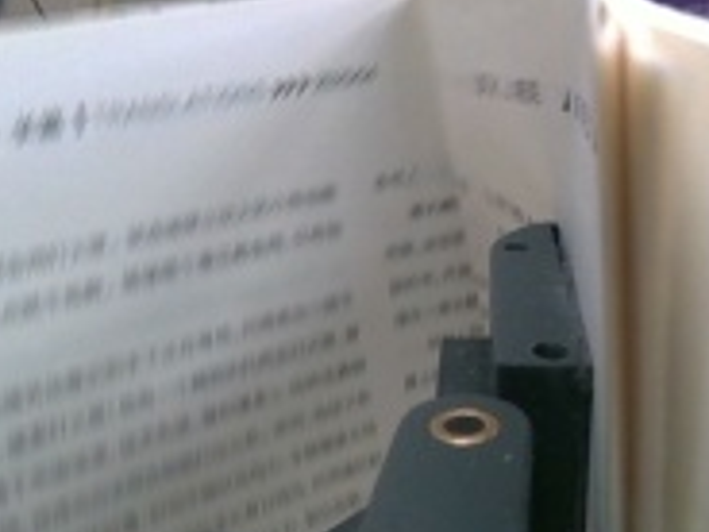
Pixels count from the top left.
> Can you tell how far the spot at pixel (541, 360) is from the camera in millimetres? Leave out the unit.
81
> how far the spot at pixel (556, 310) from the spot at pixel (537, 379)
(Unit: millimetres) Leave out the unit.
12
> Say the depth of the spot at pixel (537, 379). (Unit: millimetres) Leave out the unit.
80
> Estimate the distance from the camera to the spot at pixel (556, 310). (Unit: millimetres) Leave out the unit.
89
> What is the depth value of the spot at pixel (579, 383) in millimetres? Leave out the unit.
79
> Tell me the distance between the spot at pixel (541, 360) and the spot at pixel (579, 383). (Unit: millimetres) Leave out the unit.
4
